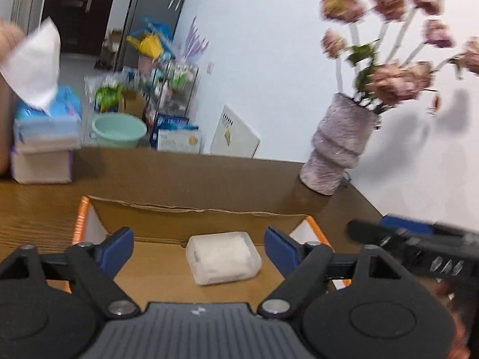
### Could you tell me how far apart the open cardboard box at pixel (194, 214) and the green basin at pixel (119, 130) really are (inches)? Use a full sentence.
The open cardboard box at pixel (194, 214) and the green basin are 67.0 in apart.

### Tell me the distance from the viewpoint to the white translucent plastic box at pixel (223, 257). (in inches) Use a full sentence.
From where the picture was taken, the white translucent plastic box at pixel (223, 257) is about 12.4 in away.

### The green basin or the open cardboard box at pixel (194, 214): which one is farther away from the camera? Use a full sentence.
Measured from the camera, the farther of the green basin and the open cardboard box at pixel (194, 214) is the green basin.

